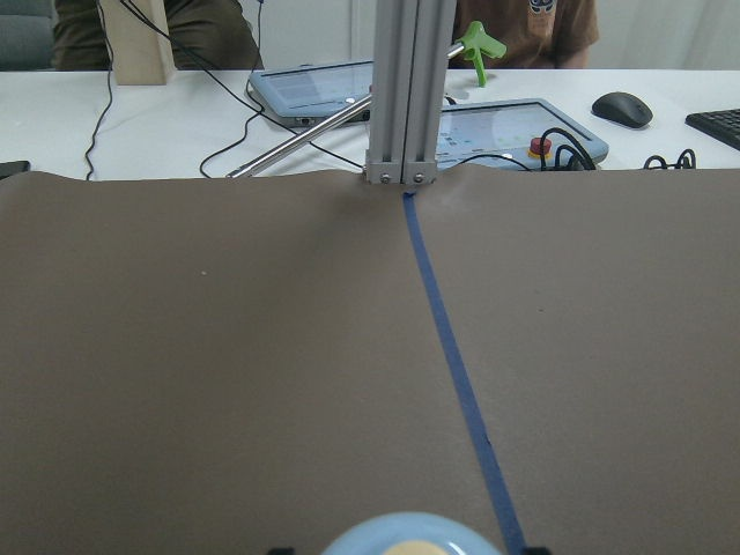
Q1. What's the z-distance of the surface at (103,213) from the camera (cm)? Leave out the unit.
A1. 46.8

Q2. How far does the camera sit from the surface at (515,102) (cm)? Leave out the unit.
A2. 89.3

Q3. Give the depth of the surface at (577,326) relative to the camera. (in cm) Leave out the unit.
A3. 37.0

Q4. Compared with the surface at (148,465), is the surface at (171,50) closer to the camera? Yes or no?
A4. no

